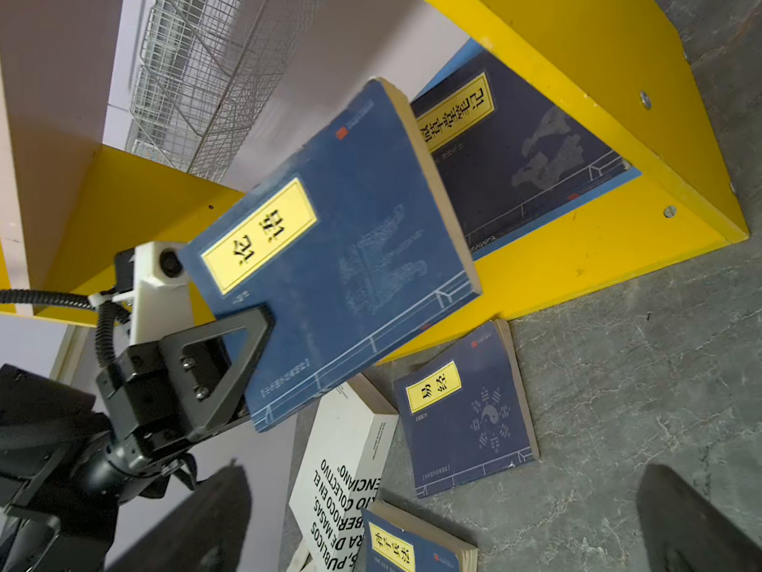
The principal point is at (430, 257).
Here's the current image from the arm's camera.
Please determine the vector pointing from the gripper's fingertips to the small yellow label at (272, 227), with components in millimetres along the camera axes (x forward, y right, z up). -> (168, -106, 65)
